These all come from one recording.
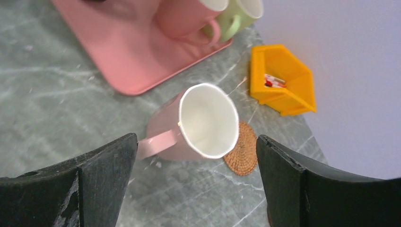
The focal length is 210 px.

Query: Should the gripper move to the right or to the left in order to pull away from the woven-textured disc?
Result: left
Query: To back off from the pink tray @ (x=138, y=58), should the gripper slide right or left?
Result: right
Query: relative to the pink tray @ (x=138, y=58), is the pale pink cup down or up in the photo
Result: down
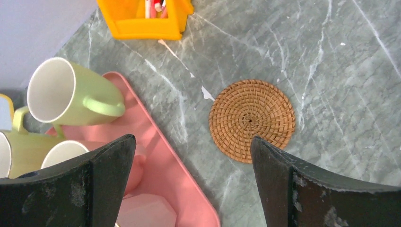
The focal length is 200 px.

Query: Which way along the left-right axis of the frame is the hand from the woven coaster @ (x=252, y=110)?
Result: left
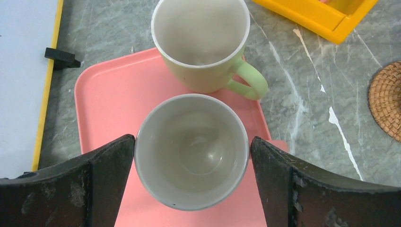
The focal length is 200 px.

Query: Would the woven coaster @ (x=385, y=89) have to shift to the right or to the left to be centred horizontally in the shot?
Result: left
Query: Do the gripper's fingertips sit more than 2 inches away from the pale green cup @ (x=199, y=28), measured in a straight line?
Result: yes
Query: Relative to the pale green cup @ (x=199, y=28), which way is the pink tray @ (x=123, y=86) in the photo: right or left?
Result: left
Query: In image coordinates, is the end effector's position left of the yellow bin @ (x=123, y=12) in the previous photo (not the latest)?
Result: no
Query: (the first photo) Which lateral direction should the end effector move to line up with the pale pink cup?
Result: left
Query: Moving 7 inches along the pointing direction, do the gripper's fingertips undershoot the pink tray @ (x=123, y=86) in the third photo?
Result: no
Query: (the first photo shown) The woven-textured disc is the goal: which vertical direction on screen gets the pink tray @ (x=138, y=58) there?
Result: down
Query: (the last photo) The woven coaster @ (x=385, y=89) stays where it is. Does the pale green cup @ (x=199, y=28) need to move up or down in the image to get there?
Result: down
